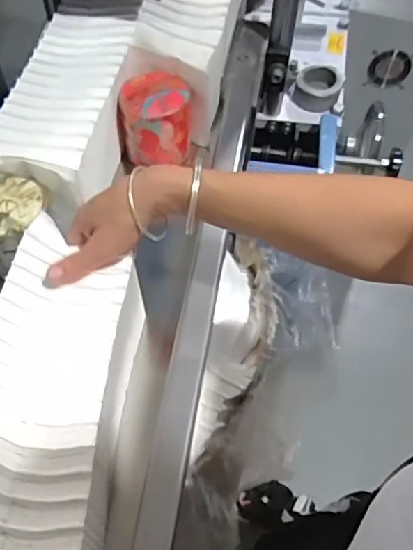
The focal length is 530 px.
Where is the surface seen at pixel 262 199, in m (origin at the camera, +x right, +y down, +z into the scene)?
(0.042, -0.058, 0.436)

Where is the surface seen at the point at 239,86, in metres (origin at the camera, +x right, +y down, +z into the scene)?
(0.041, -0.253, 0.752)

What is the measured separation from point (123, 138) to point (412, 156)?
148.7cm

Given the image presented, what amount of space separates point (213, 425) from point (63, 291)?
1.128 feet

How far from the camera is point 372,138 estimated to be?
1114 millimetres

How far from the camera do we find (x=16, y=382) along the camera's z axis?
416mm

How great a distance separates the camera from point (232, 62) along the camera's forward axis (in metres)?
0.818

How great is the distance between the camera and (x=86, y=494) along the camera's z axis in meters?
0.370

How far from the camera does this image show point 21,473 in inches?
14.81

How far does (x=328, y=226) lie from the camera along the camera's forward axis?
43.1 centimetres

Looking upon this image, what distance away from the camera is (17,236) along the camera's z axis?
53.6cm

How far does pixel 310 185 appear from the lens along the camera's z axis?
1.406ft

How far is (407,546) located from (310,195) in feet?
0.851

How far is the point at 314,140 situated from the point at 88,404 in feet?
2.294

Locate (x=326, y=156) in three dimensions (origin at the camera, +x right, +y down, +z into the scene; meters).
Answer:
(0.201, -0.201, 0.963)

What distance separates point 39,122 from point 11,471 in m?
0.383

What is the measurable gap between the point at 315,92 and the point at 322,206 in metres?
0.578

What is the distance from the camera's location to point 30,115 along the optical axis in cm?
59.8
